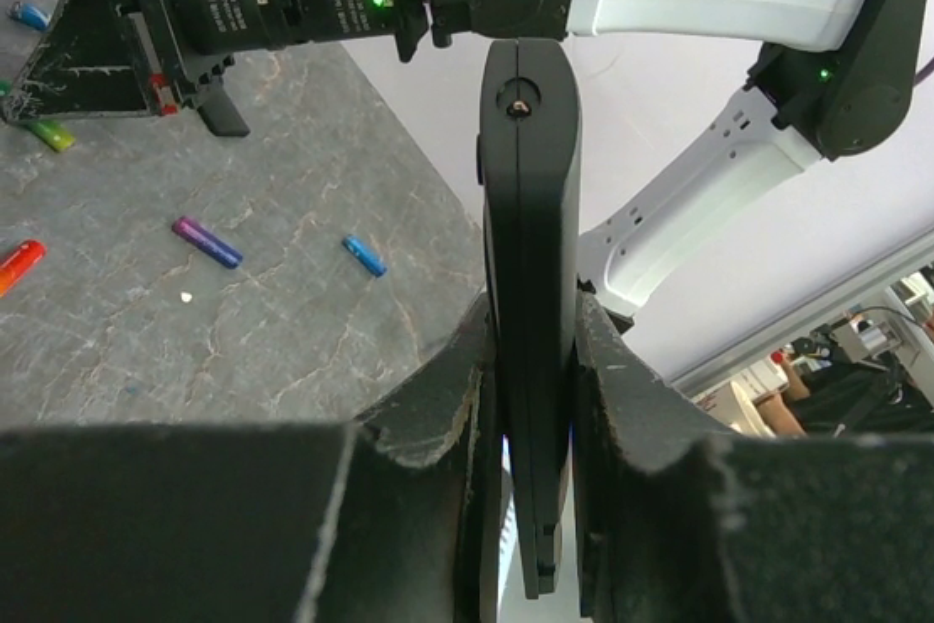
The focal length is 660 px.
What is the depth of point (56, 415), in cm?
27.2
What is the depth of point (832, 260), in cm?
84.4
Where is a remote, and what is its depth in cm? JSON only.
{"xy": [530, 169], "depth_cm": 8.3}
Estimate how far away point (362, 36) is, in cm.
33.4
